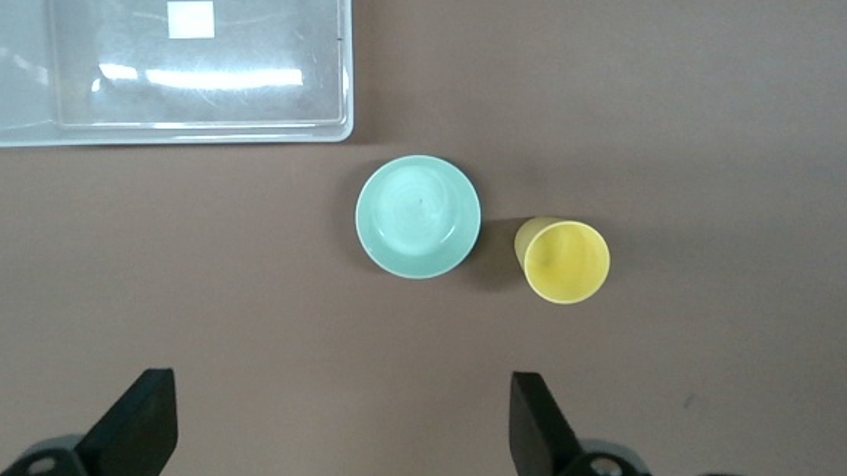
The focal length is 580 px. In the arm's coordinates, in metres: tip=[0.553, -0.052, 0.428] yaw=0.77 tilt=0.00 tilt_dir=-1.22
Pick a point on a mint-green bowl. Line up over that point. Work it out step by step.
Mint-green bowl: at (419, 216)
Where the gripper would land: (369, 213)
Gap right in the picture ≈ 0.051 m
Gap up in the picture ≈ -0.006 m
Picture right, in the arm's axes = (cos(yaw), sin(yaw)) = (cos(0.77), sin(0.77)) = (0.718, 0.696)
Picture up, in the arm's axes = (-sin(yaw), cos(yaw)) = (-0.696, 0.718)
Move = gap right · picture right + gap up · picture up = 0.051 · (0.718, 0.696) + (-0.006) · (-0.696, 0.718) = (0.041, 0.031) m
Goal = tip + move = (0.553, -0.052) + (0.041, 0.031) = (0.594, -0.021) m
Length of the move = √(0.041² + 0.031²) = 0.051 m
Lined up before moving (within 0.02 m)? 0.051 ≥ 0.02, so no
